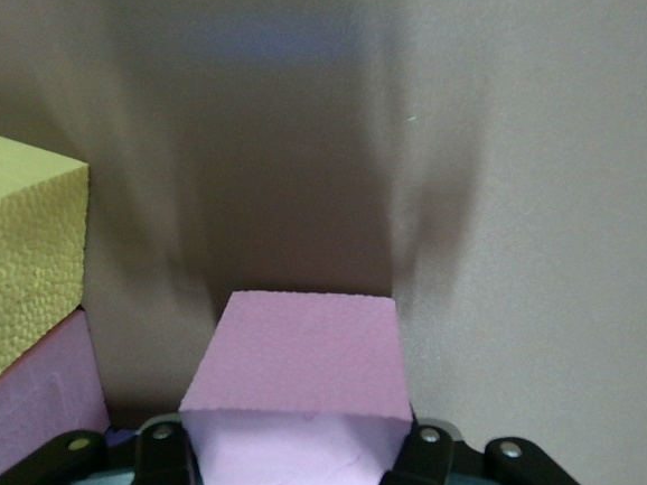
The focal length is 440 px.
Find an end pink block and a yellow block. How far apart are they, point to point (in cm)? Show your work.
End pink block: pixel (296, 413), depth ≈ 10.7 cm
Yellow block: pixel (30, 189), depth ≈ 12.5 cm
Gap across the image ≈ 9.8 cm
Depth gap = 12.5 − 10.7 = 1.8 cm
Total distance = √(gap across the image² + depth gap²) = √(9.8² + 1.8²) = 10.0 cm
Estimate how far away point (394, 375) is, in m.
0.12
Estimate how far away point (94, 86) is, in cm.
14.0
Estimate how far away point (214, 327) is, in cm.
17.4
